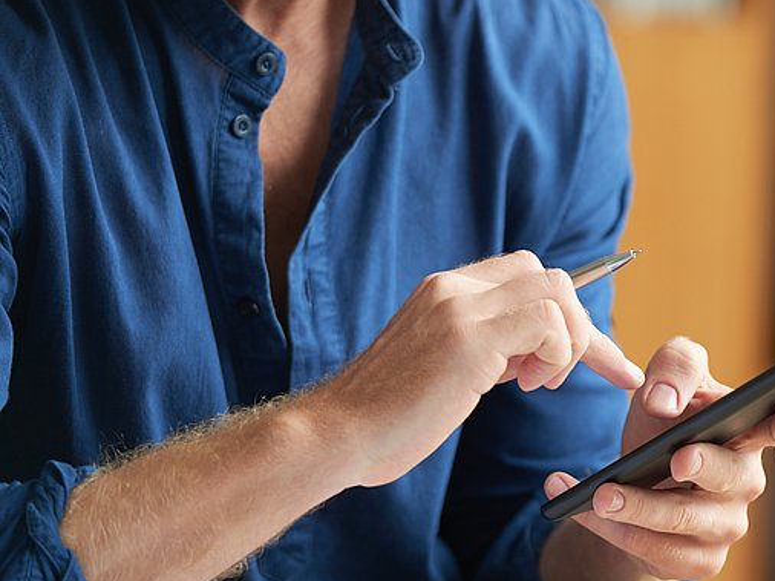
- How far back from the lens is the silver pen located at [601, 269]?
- 1.042 m
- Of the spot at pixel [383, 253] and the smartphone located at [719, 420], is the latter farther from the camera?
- Nope
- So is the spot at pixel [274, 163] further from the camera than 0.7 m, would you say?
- Yep
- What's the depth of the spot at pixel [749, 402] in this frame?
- 0.971 m
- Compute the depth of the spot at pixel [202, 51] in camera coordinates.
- 1.100 m
